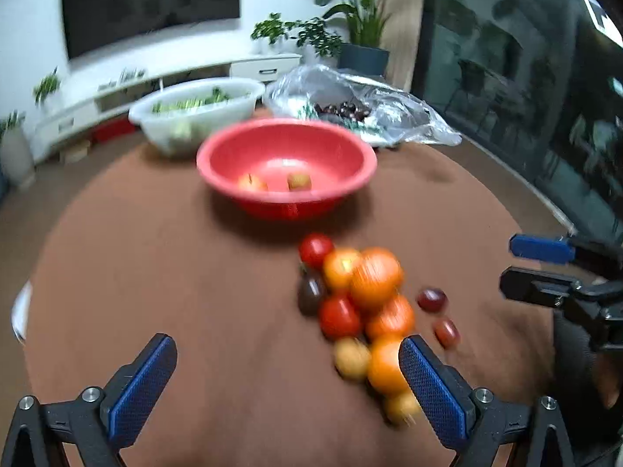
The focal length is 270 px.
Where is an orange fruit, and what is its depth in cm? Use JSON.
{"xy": [377, 278], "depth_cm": 16.1}
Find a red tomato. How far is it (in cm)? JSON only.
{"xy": [316, 247], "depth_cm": 22.2}
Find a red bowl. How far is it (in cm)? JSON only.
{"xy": [267, 148], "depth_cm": 34.6}
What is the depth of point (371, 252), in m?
0.17
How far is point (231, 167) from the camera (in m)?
0.31
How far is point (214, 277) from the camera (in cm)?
23.2
